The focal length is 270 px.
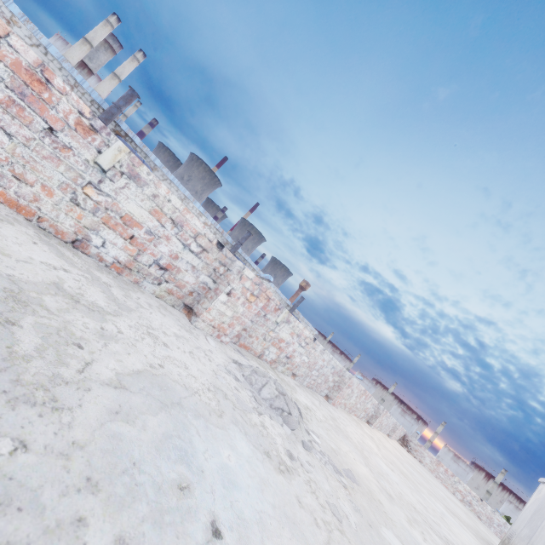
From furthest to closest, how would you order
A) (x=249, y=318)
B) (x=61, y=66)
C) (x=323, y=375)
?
(x=61, y=66) → (x=323, y=375) → (x=249, y=318)

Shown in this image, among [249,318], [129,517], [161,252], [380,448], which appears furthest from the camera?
[380,448]

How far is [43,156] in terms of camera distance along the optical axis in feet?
5.55

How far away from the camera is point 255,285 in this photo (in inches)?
118

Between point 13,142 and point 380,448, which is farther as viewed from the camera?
point 380,448

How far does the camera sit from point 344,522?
1636 mm

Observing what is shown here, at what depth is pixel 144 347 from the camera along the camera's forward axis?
154 centimetres

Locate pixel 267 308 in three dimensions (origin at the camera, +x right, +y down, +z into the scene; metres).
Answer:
(-0.06, 0.48, 3.60)

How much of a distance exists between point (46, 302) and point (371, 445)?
246 inches

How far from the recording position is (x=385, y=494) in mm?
2994

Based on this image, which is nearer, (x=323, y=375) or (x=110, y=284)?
(x=110, y=284)

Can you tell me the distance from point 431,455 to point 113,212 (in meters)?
19.2

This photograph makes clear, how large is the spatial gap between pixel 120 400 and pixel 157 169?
21909mm

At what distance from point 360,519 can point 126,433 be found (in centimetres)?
185

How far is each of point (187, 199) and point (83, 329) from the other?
2265 centimetres

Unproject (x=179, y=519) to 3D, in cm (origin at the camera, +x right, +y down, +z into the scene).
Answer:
(-28, 73, 81)

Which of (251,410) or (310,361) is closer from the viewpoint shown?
(251,410)

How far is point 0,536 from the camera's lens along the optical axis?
500 mm

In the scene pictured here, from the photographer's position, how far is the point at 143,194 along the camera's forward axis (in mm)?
2117

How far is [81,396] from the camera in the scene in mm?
912

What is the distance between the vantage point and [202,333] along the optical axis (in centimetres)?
276

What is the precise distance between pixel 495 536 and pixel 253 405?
1713 centimetres

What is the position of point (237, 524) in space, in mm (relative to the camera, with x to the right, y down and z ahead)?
(-125, 893, 967)
